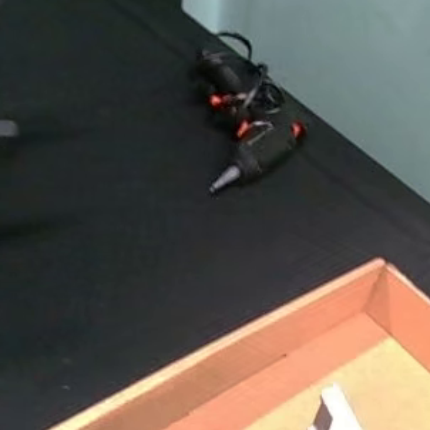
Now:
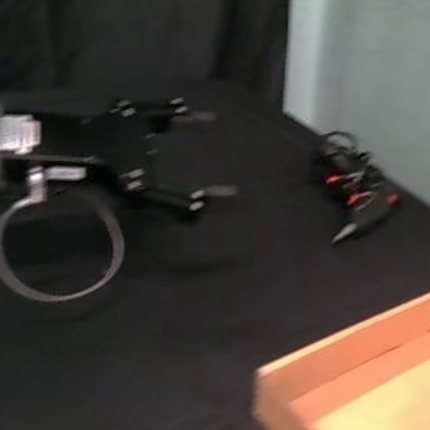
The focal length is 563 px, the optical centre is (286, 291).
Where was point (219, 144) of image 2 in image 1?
[68, 42]
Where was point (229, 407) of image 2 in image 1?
out of view
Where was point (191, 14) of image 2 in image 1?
out of view
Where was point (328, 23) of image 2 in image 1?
out of view
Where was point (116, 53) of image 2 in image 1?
out of view
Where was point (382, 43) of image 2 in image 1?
out of view
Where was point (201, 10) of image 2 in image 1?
out of view
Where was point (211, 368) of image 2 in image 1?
out of view
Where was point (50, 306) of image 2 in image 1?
out of view
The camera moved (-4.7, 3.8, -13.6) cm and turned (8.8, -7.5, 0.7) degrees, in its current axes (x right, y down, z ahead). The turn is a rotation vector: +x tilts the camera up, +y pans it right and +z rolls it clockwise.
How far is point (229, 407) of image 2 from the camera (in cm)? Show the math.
Same point in image 1: out of view, so can't triangulate
Depth by eye ~ 36.1 cm
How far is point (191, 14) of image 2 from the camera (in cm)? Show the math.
Same point in image 1: out of view, so can't triangulate
Depth by eye ~ 87.3 cm
